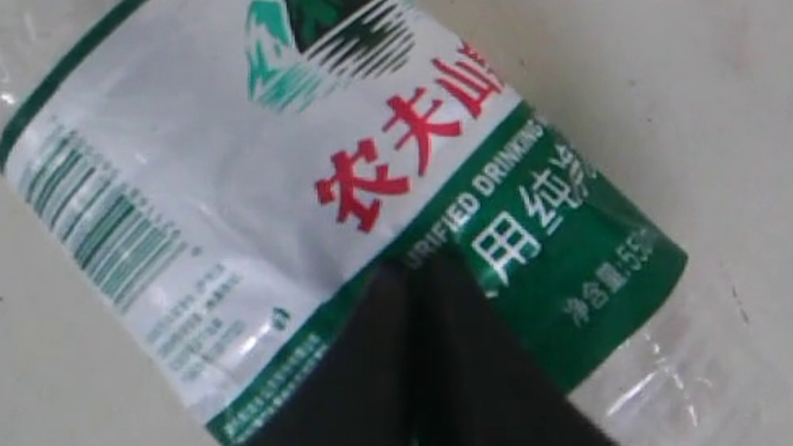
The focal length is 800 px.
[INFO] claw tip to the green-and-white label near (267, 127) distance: 37 mm
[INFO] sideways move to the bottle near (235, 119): 27 mm left
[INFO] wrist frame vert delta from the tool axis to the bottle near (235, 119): 30 mm up
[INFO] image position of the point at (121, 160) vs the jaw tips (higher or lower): higher
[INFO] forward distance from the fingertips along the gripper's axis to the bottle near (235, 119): 6 mm
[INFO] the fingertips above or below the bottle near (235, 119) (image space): below
